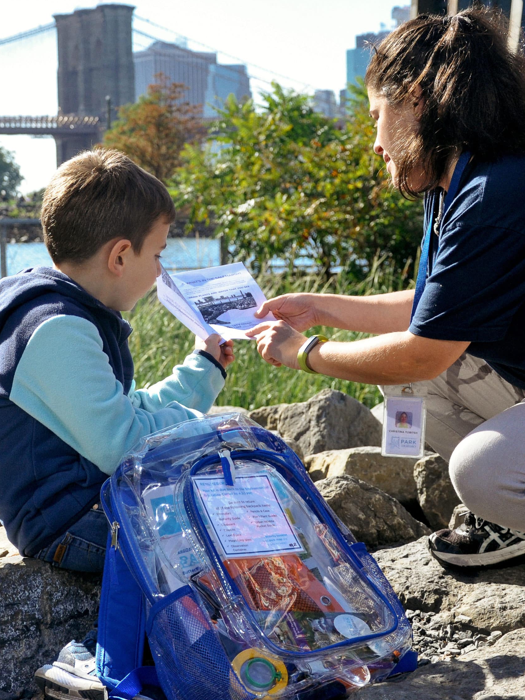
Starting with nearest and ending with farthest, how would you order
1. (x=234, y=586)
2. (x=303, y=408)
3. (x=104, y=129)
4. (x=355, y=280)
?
(x=234, y=586) < (x=303, y=408) < (x=355, y=280) < (x=104, y=129)

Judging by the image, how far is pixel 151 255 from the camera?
2.07 metres

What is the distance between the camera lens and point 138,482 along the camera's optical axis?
5.57 feet

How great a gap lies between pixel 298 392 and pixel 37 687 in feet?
9.36

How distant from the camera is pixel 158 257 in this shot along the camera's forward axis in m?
2.13

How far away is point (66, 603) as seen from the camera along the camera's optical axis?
73.9 inches

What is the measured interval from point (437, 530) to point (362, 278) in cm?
450

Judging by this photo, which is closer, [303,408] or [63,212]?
[63,212]

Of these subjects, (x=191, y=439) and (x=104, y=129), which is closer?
(x=191, y=439)

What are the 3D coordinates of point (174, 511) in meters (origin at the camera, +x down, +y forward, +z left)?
(0.35, 1.64, 0.19)

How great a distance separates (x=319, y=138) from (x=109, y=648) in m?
6.84

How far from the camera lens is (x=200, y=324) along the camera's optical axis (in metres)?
2.24

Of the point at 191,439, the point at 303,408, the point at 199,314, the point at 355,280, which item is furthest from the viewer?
the point at 355,280

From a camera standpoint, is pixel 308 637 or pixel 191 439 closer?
pixel 308 637

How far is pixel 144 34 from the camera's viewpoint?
7781 cm

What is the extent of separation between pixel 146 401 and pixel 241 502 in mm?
647

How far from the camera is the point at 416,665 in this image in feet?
5.36

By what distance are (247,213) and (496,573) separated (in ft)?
18.6

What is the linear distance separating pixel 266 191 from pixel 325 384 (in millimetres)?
3120

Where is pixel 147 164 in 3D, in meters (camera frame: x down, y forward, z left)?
(-5.95, 24.21, 3.70)

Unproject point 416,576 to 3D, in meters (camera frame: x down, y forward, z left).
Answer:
(0.63, 2.10, -0.43)

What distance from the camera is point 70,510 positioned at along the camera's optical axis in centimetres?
181

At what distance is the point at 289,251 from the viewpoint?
692cm
